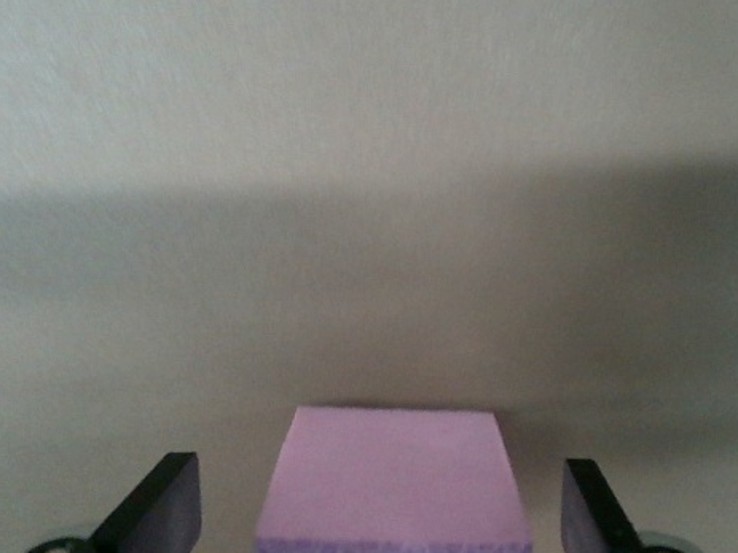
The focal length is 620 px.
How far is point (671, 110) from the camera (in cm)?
16.5
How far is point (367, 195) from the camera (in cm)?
16.8
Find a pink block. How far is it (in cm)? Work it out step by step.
Position in the image: (391, 512)
Opposite edges: (260, 518), (525, 518)
Size in the image = 525 - 260 = 265 px
Real size: about 5.6 cm
Depth = focal length * real size / size in the image = 620 * 5.6 / 265 = 13.1 cm
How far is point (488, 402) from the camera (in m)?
0.181
